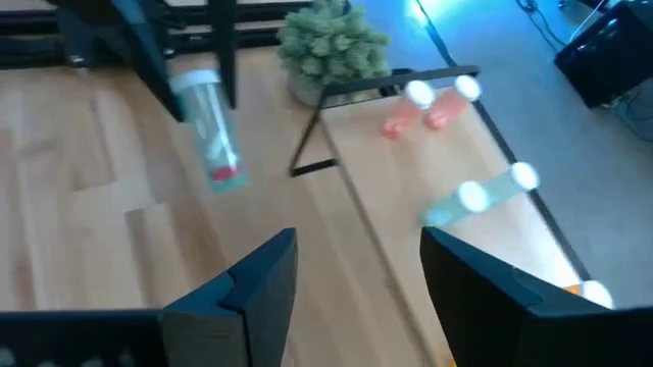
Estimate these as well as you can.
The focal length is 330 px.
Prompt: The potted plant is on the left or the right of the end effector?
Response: Left.

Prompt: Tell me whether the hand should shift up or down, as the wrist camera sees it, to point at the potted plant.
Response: Up.

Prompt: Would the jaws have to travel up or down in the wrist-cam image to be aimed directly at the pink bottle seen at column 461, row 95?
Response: Up.

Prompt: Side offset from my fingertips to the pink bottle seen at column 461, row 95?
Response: 114 millimetres right.

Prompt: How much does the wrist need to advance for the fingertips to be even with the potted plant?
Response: 347 millimetres.

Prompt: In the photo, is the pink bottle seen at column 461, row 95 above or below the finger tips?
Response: Above.

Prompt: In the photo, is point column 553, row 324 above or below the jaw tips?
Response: Below.

